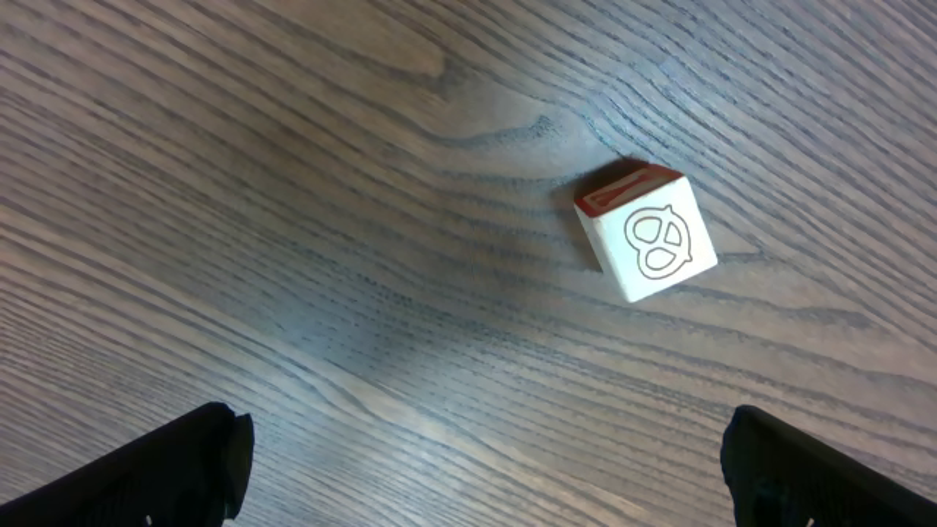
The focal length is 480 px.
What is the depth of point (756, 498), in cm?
7.9
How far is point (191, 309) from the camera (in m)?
0.18
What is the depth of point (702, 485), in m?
0.21
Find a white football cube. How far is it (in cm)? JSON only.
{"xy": [639, 214], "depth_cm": 13.8}
